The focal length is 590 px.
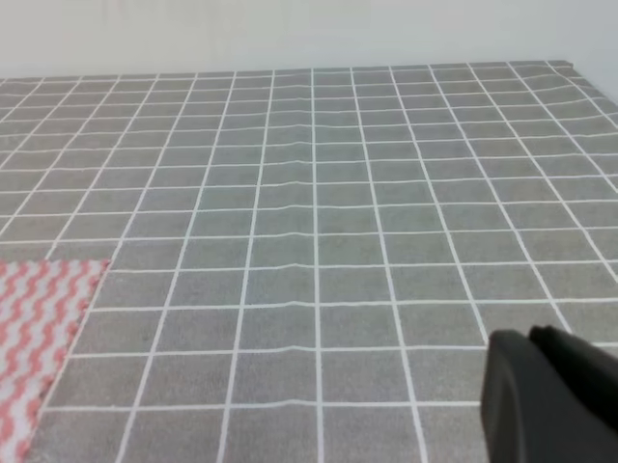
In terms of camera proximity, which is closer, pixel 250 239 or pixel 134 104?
pixel 250 239

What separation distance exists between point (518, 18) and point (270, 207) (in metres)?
0.410

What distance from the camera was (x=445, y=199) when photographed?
17.60 inches

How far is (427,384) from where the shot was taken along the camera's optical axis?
0.300 m

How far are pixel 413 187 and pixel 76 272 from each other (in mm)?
257

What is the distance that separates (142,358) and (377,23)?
19.46 inches

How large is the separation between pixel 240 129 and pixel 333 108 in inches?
4.01

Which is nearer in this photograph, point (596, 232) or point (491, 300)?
point (491, 300)

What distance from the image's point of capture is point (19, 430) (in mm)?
285

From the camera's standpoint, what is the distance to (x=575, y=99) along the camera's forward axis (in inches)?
23.33

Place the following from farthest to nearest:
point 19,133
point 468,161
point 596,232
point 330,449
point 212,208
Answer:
point 19,133 → point 468,161 → point 212,208 → point 596,232 → point 330,449

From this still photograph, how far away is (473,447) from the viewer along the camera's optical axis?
0.268 m

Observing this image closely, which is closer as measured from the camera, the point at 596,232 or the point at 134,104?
the point at 596,232

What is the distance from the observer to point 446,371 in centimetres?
30.6

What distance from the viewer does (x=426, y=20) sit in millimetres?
663

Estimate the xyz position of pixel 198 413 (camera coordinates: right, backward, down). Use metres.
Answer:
(-0.049, -0.290, 0.081)

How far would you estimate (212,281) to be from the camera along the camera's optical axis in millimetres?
376

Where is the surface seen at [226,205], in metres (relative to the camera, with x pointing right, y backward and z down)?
(-0.055, -0.451, -0.033)

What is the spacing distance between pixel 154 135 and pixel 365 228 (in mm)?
251

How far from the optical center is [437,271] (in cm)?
37.5

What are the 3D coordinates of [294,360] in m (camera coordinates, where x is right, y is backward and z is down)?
(-0.002, -0.315, 0.060)

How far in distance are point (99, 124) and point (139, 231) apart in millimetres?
210

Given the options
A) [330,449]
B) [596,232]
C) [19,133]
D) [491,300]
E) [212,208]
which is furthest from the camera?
[19,133]
